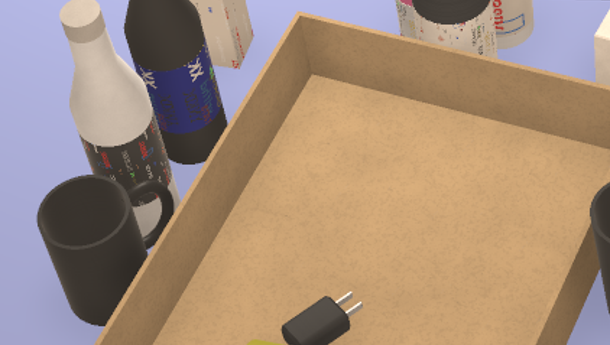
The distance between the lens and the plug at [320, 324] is 1.45 m.
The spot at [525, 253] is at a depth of 1.49 m.
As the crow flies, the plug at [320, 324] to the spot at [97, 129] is 0.22 m.
